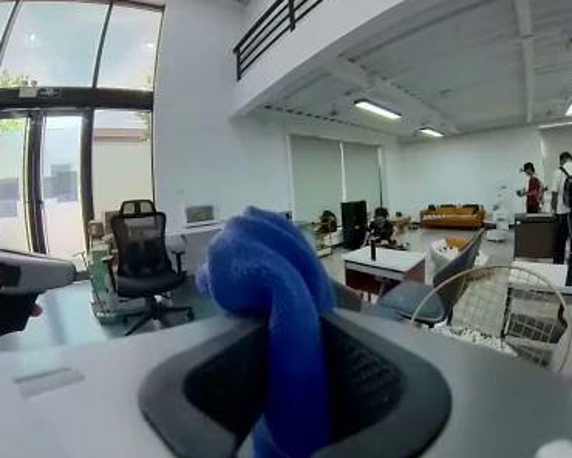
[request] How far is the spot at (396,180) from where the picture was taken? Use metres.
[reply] 6.414 metres.
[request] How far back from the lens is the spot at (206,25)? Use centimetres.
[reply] 295.8 centimetres.
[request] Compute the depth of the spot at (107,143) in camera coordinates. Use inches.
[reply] 114.6 inches.
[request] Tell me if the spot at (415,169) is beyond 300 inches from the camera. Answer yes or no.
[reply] No.
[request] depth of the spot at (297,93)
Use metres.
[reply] 3.230 metres.
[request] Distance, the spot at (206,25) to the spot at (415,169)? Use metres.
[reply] 5.946 metres.
